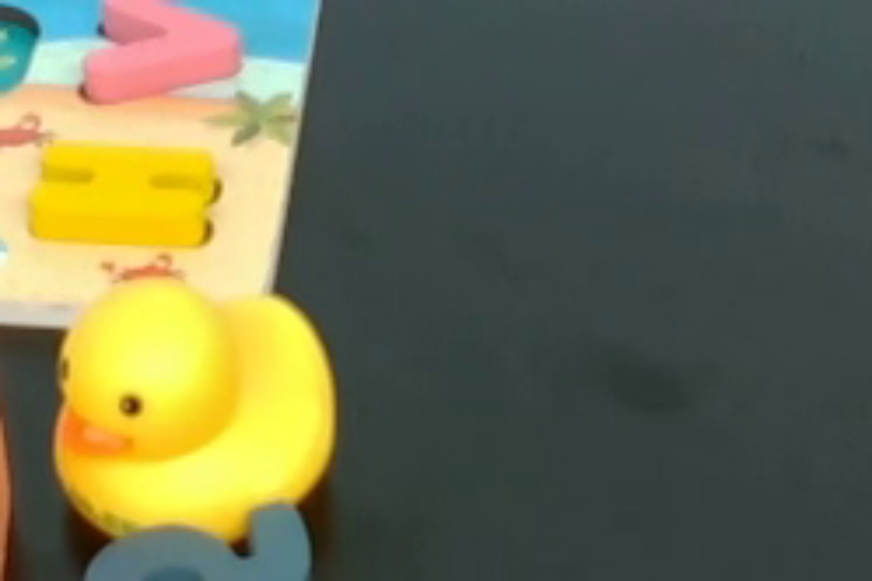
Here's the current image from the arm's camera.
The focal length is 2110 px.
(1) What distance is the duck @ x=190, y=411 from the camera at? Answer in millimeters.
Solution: 276 millimeters
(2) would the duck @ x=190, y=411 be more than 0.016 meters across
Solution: yes
